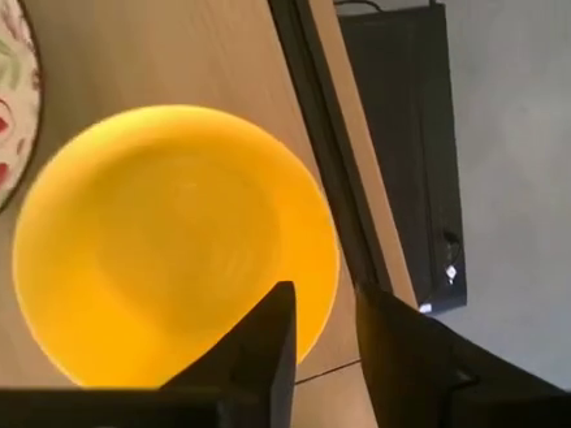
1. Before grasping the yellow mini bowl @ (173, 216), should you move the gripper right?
Nope.
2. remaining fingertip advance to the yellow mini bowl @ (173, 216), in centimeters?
10.3
